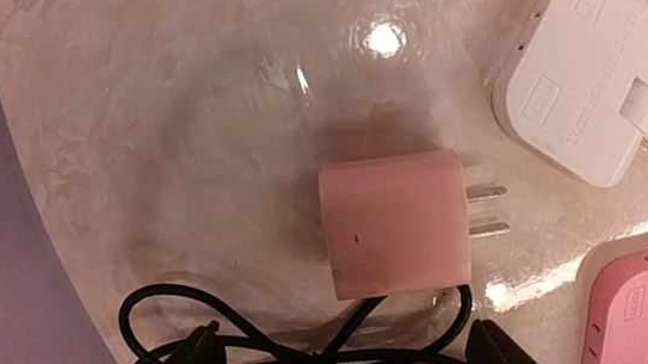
Input: Tell me how the hand must move, in its own frame, to be at the small white plug at pixel x=585, y=75. I need it in millimetres. A rough figure will do.
Output: right by 77 millimetres, up by 53 millimetres, forward by 51 millimetres
